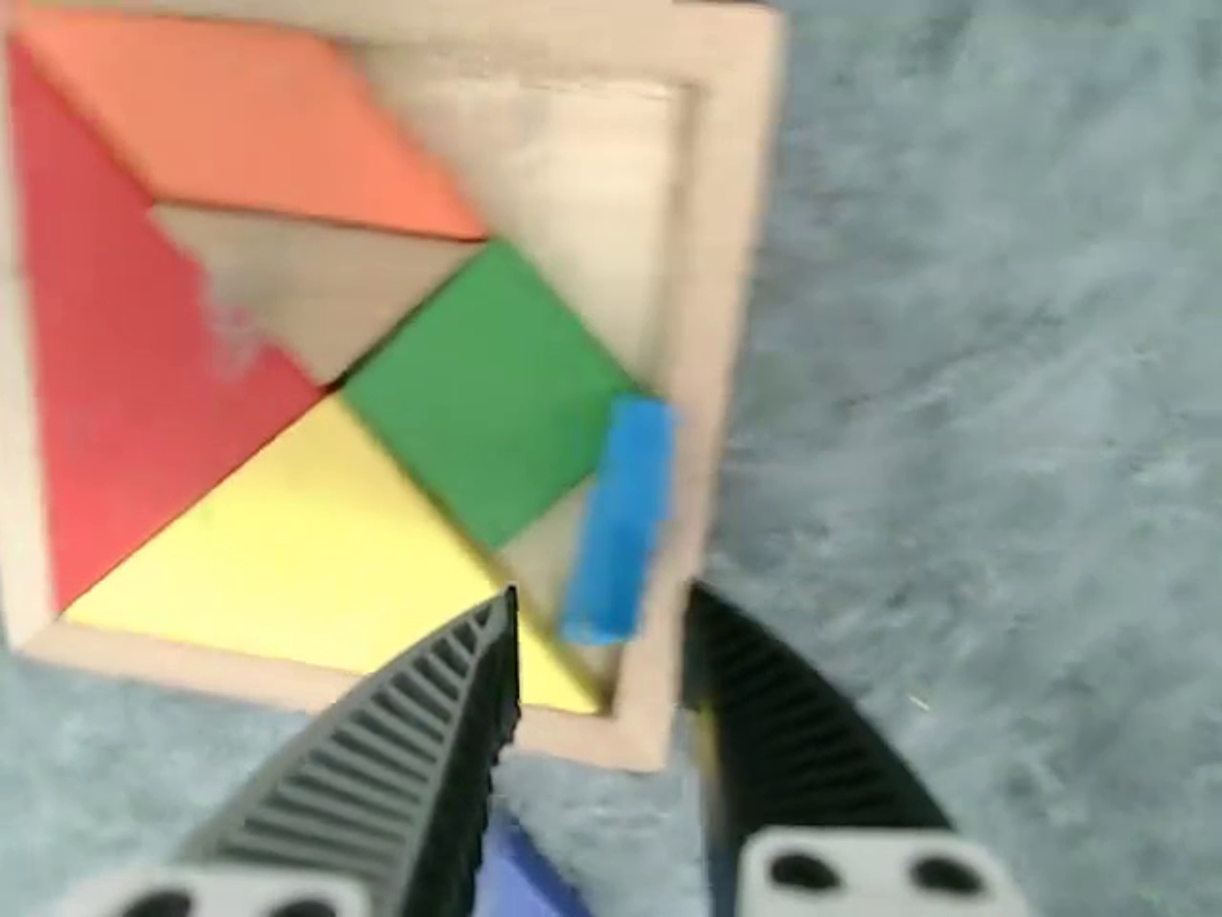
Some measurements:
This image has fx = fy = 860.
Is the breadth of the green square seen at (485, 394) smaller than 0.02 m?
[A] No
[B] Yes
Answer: [A]
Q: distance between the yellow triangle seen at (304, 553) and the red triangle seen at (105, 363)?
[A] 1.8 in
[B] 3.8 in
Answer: [A]
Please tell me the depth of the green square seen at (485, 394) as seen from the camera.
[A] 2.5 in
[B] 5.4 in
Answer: [B]
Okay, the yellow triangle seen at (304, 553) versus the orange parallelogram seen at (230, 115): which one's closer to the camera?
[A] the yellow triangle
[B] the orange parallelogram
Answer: [B]
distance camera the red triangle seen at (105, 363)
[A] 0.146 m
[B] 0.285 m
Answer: [A]
